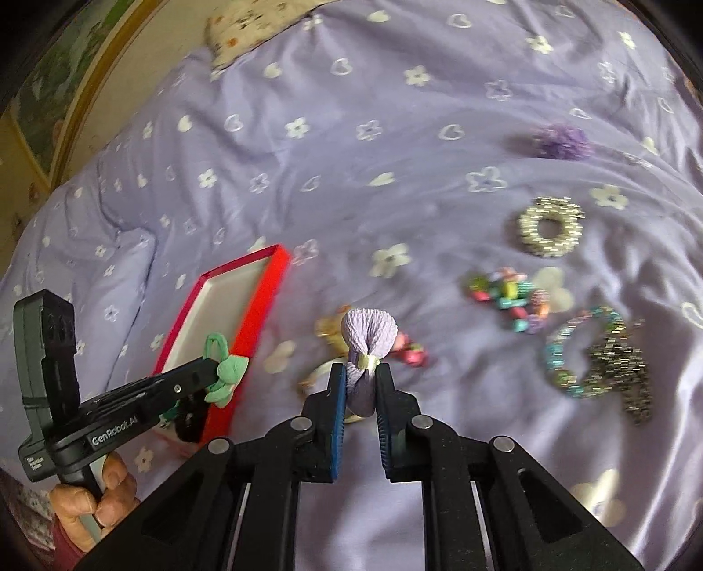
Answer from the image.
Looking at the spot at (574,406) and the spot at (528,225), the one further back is the spot at (528,225).
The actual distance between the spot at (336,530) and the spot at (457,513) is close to 12.3cm.
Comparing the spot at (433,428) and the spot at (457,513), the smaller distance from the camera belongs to the spot at (457,513).
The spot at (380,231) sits 28.8cm from the camera.
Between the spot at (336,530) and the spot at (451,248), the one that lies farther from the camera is the spot at (451,248).
